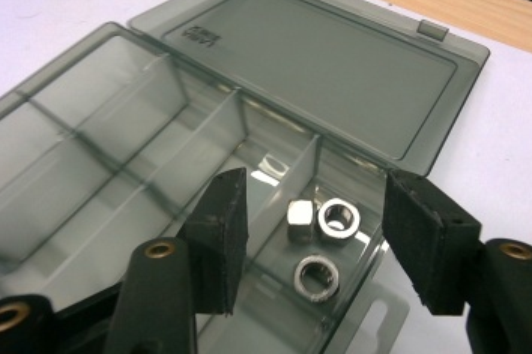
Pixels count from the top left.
> Say the depth of the steel nut at x=301, y=213. A rough figure will do.
156 mm
> I'd like to know the width of the steel nut at x=301, y=213. A rough figure will do.
11 mm
